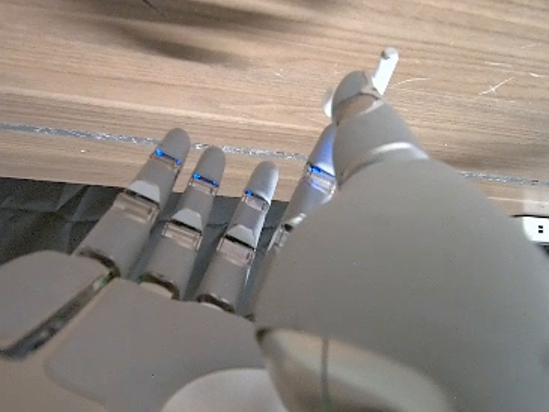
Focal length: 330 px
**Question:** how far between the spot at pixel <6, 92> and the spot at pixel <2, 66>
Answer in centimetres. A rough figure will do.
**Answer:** 4 centimetres or so.

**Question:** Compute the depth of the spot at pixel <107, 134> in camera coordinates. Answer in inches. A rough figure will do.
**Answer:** Roughly 12 inches.

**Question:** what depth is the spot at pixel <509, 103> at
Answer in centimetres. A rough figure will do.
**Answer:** It's about 26 centimetres away.

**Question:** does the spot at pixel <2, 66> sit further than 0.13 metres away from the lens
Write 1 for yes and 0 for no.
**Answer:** 1

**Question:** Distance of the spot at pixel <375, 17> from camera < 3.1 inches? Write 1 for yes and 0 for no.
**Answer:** 0

